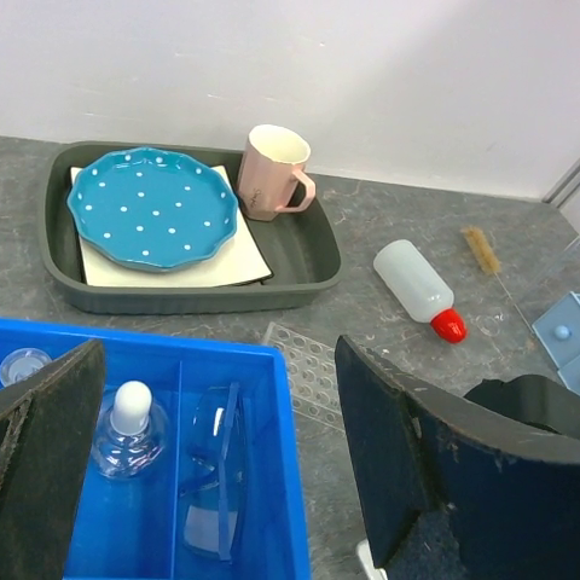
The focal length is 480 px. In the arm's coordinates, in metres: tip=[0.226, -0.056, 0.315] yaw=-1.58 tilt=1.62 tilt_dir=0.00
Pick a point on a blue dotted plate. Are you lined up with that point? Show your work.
Blue dotted plate: at (152, 208)
Going straight down, the gripper lands at: (139, 571)
Error right in the image ~ -0.032 m (measured parallel to the ground, though from here the point appears right of the landing spot)
Error up in the image ~ 0.370 m
Image right, in the arm's axes = (cos(yaw), sin(yaw)) = (cos(-1.58), sin(-1.58)) = (-0.009, -1.000)
Image up, in the arm's axes = (-sin(yaw), cos(yaw)) = (1.000, -0.009)
Move = error right * image right + error up * image up = -0.032 * (-0.009, -1.000) + 0.370 * (1.000, -0.009) = (0.370, 0.029) m
New position = tip + move = (0.226, -0.056) + (0.370, 0.029) = (0.596, -0.027) m
Length of the move = sqrt(0.370**2 + 0.029**2) = 0.371 m
Lined up (within 0.02 m)? 0.371 >= 0.02, so no
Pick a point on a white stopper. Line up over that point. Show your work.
White stopper: at (126, 425)
Going straight down, the gripper lands at: (139, 571)
Error right in the image ~ -0.026 m
Error up in the image ~ 0.079 m
Image right, in the arm's axes = (cos(yaw), sin(yaw)) = (cos(-1.58), sin(-1.58)) = (-0.009, -1.000)
Image up, in the arm's axes = (-sin(yaw), cos(yaw)) = (1.000, -0.009)
Move = error right * image right + error up * image up = -0.026 * (-0.009, -1.000) + 0.079 * (1.000, -0.009) = (0.079, 0.025) m
New position = tip + move = (0.226, -0.056) + (0.079, 0.025) = (0.305, -0.031) m
Length of the move = sqrt(0.079**2 + 0.025**2) = 0.083 m
Lined up before moving (within 0.02 m)? 0.083 >= 0.02, so no
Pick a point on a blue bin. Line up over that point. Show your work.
Blue bin: at (291, 483)
Going straight down, the gripper lands at: (139, 571)
Error right in the image ~ 0.104 m
Error up in the image ~ 0.046 m
Image right, in the arm's axes = (cos(yaw), sin(yaw)) = (cos(-1.58), sin(-1.58)) = (-0.009, -1.000)
Image up, in the arm's axes = (-sin(yaw), cos(yaw)) = (1.000, -0.009)
Move = error right * image right + error up * image up = 0.104 * (-0.009, -1.000) + 0.046 * (1.000, -0.009) = (0.045, -0.104) m
New position = tip + move = (0.226, -0.056) + (0.045, -0.104) = (0.271, -0.160) m
Length of the move = sqrt(0.045**2 + (-0.104)**2) = 0.113 m
Lined up before moving (within 0.02 m)? 0.113 >= 0.02, so no
